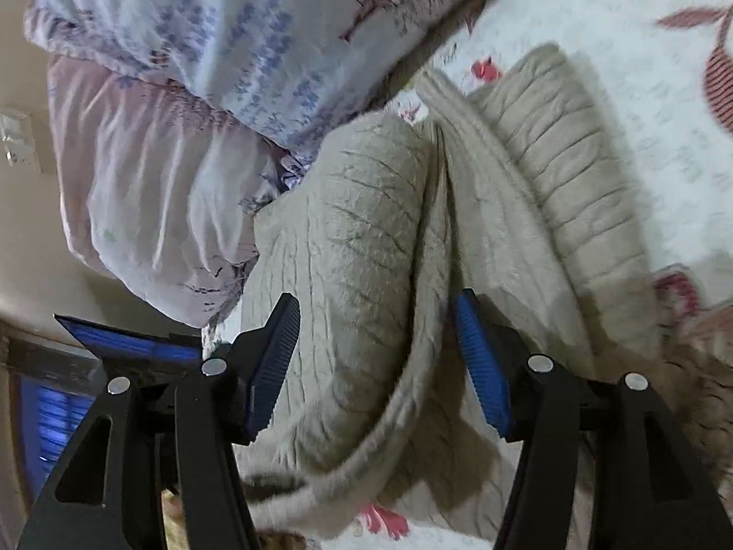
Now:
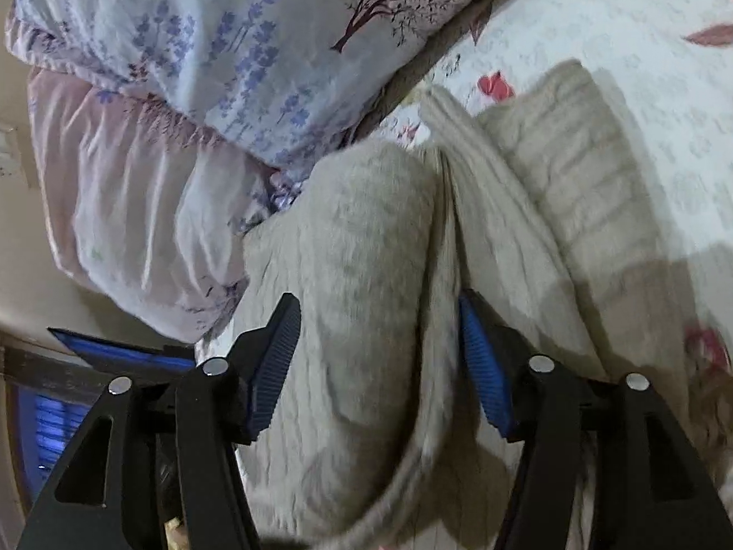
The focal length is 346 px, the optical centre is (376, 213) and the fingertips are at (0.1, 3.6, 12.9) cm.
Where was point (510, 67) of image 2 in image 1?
[500, 53]
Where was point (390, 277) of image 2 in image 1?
[387, 223]
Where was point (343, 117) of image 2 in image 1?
[350, 101]
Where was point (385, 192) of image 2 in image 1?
[384, 154]
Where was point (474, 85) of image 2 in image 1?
[468, 70]
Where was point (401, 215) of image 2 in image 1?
[398, 173]
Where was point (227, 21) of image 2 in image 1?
[247, 12]
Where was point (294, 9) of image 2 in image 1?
[307, 1]
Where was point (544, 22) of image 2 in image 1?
[530, 14]
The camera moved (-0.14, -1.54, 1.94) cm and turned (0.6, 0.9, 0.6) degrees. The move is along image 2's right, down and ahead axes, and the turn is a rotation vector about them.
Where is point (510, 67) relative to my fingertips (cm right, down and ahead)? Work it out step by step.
In image 1: (500, 53)
Lens distortion: significant, but it mostly cancels in the depth
Corrected for the turn = (500, 53) rotated by (-0.6, -0.9, -0.6) degrees = (492, 57)
Shift in x = 492 - 510 = -18 px
Pixels from centre = 492 - 376 = 116 px
Depth = (focal length * move right - pixels from centre * move ahead) / shift = (346 * (-0.14) - 116 * 1.94) / (-18) = (-48.44 - 225.04) / (-18) = -273.48 / (-18) = 15.2 cm
Right of the camera ~ 6.7 cm
Down from the camera ~ -7.3 cm
Offset = (right, down, depth) - fingertips = (6.7, -7.3, 15.2) - (0.1, 3.6, 12.9) = (6.6, -10.9, 2.3) cm
Is that point where the fingertips would close? no
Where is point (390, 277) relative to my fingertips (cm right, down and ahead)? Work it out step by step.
In image 1: (387, 223)
Lens distortion: small
Corrected for the turn = (387, 223) rotated by (-0.6, -0.9, -0.6) degrees = (382, 227)
Shift in y = 227 - 277 = -50 px
Pixels from centre = 227 - 213 = 14 px
Depth = (focal length * move down - pixels from centre * move ahead) / shift = (346 * (-1.54) - 14 * 1.94) / (-50) = (-532.84 - 27.16) / (-50) = -560 / (-50) = 11.2 cm
Right of the camera = (x - centre x) * depth / focal length = (390 - 376) * 11.2 / 346 = 0.5 cm
Down from the camera = (y - centre y) * depth / focal length = (277 - 213) * 11.2 / 346 = 2.1 cm
Offset = (right, down, depth) - fingertips = (0.5, 2.1, 11.2) - (0.1, 3.6, 12.9) = (0.4, -1.5, -1.7) cm
Is that point where the fingertips would close? no
